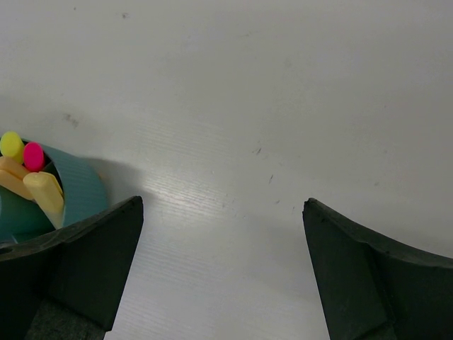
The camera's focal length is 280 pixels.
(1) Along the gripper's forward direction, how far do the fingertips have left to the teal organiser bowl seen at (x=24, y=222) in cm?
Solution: 4.9
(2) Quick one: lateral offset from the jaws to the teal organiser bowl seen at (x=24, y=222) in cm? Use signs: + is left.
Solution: 19.8
